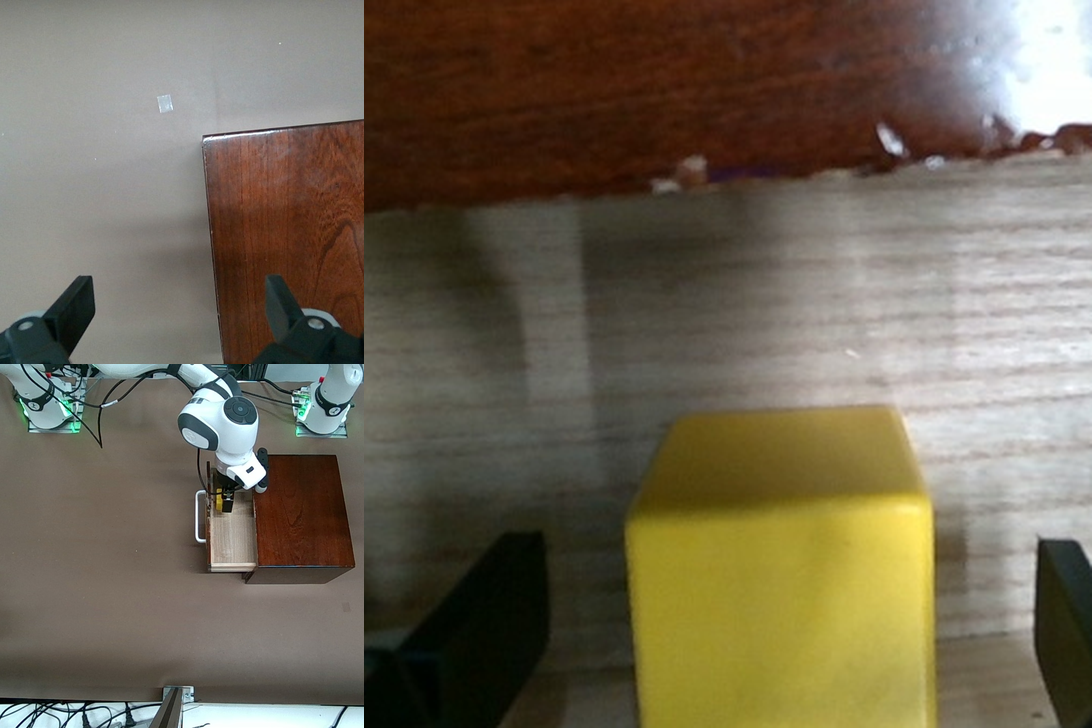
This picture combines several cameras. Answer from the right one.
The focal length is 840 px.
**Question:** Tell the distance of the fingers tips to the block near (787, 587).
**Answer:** Around 3.3 centimetres

